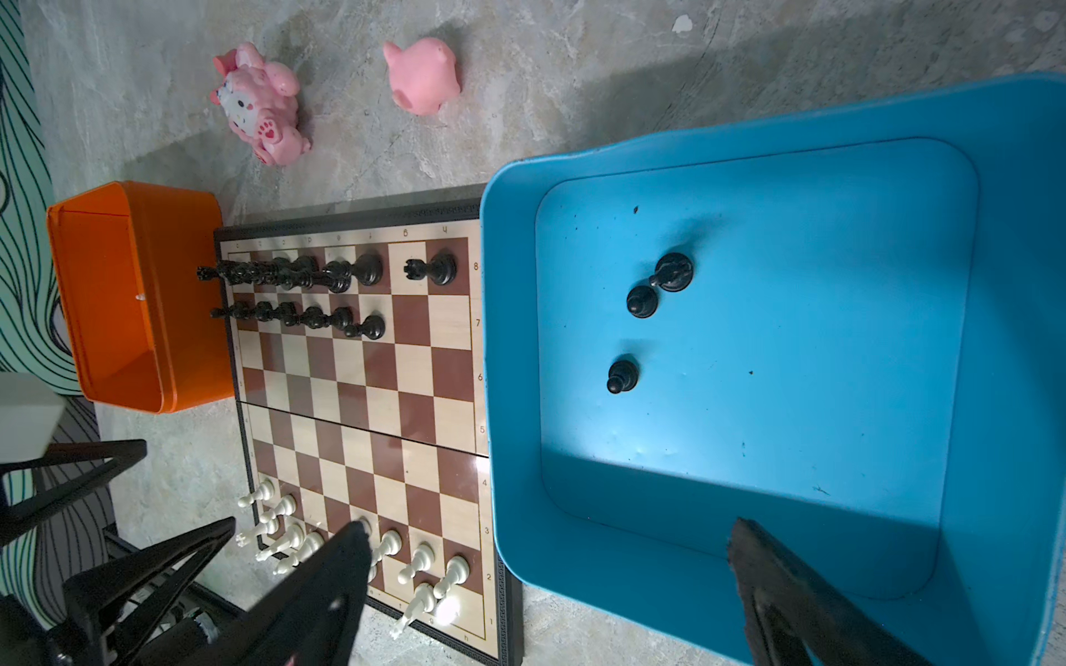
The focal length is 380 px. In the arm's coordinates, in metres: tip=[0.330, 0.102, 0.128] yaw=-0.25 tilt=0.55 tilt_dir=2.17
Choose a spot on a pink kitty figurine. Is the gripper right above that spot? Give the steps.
Pink kitty figurine: at (260, 104)
Where the gripper would land: (636, 404)
Offset right in the picture ~ -0.248 m
Offset up in the picture ~ 0.172 m
Picture right, in the arm's axes = (cos(yaw), sin(yaw)) = (cos(-0.25), sin(-0.25)) = (0.969, -0.247)
Picture up, in the arm's axes = (-sin(yaw), cos(yaw)) = (0.247, 0.969)
Move = offset right * picture right + offset up * picture up = -0.248 * (0.969, -0.247) + 0.172 * (0.247, 0.969) = (-0.198, 0.228) m
Goal = tip + move = (0.330, 0.102) + (-0.198, 0.228) = (0.132, 0.330) m
Length of the move = sqrt((-0.198)**2 + 0.228**2) = 0.302 m
Lined up (within 0.02 m)? 0.302 >= 0.02, so no
